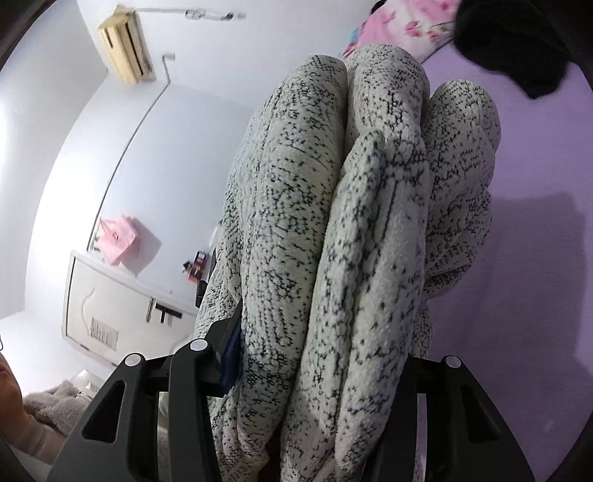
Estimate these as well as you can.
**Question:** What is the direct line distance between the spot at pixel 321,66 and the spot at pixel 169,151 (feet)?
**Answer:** about 6.4 ft

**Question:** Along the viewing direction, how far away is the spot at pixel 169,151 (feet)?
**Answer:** about 5.1 ft

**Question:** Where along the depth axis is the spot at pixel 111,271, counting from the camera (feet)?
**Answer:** about 4.7 ft

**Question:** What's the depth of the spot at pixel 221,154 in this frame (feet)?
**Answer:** about 5.5 ft

